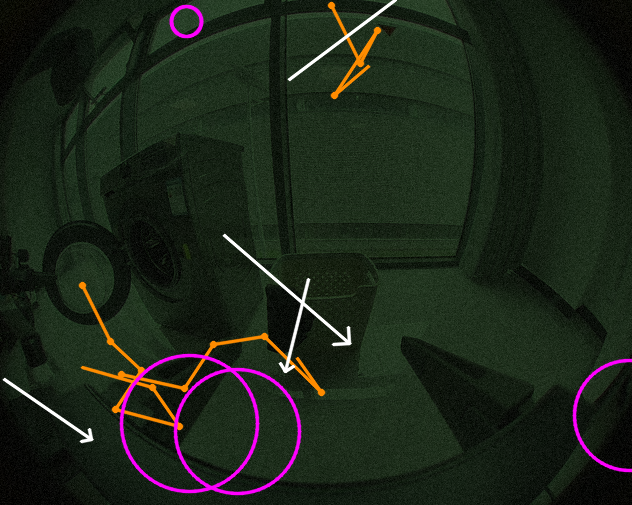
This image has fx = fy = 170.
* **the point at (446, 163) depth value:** 97.3 cm.
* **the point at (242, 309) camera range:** 72.7 cm.
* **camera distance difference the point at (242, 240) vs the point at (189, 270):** 23.5 cm.
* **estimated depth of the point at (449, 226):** 117.6 cm.
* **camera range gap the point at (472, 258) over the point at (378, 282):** 46.3 cm.
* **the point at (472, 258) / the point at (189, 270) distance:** 166.3 cm.
